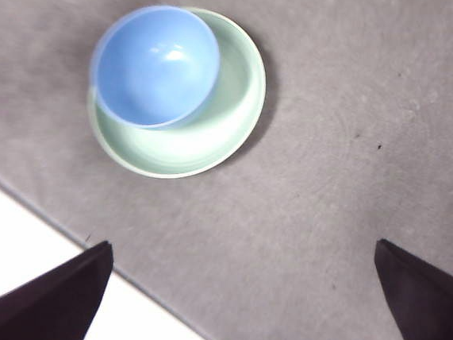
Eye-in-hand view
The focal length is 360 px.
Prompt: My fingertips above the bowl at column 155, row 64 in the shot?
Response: no

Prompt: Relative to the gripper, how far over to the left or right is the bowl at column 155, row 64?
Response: 10.2 cm to the left

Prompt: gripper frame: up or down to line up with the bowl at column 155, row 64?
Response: up

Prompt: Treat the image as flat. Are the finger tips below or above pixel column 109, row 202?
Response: below

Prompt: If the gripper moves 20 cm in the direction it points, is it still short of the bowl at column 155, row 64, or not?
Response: yes

